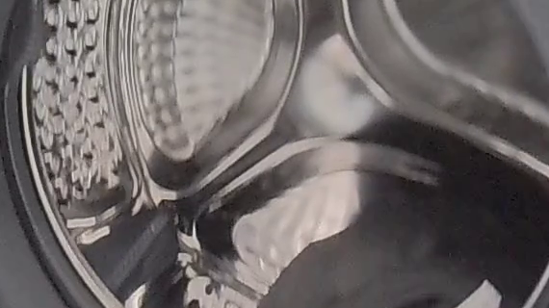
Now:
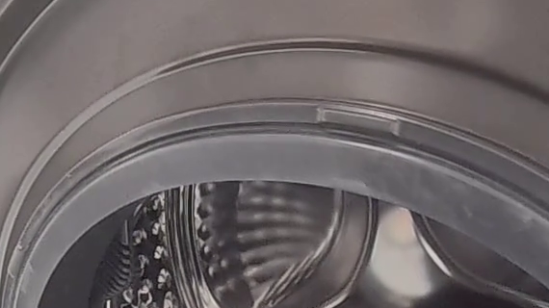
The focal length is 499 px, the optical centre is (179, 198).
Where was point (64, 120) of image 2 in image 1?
out of view
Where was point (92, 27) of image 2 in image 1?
out of view
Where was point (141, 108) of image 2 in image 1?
out of view
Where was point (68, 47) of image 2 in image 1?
out of view
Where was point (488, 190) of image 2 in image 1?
out of view
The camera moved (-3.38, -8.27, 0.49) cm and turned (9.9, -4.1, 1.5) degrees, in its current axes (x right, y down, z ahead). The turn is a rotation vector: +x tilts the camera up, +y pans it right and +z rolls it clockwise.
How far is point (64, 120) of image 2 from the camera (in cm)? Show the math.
Match in image 1: out of view, so can't triangulate
Estimated depth ≈ 19.1 cm
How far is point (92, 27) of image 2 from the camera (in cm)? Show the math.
Match in image 1: out of view, so can't triangulate
Estimated depth ≈ 16.8 cm
